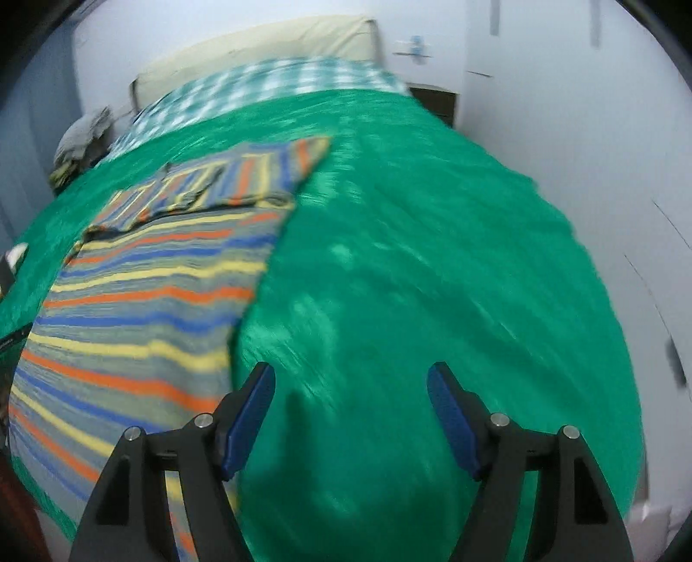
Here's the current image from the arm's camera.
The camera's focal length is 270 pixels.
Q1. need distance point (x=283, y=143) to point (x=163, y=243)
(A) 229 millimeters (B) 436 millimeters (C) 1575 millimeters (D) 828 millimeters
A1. (A)

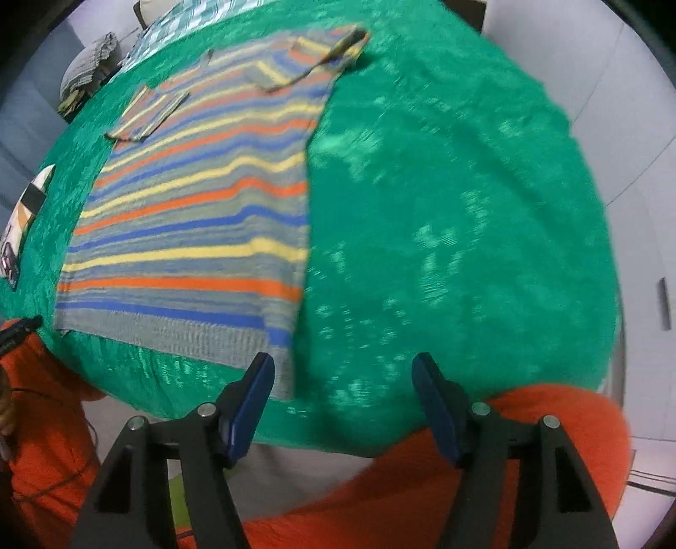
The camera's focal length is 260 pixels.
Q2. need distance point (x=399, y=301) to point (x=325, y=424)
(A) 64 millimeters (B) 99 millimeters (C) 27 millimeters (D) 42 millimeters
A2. (B)

